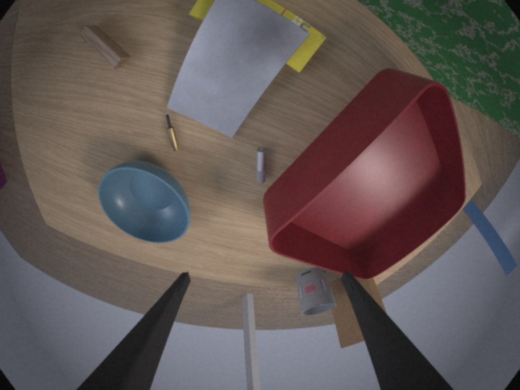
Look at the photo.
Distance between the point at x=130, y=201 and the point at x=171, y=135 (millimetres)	154
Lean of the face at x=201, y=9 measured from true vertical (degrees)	90
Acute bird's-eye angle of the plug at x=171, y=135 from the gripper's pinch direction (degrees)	89
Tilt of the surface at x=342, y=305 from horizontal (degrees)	90
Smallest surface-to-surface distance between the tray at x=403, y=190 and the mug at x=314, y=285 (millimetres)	89
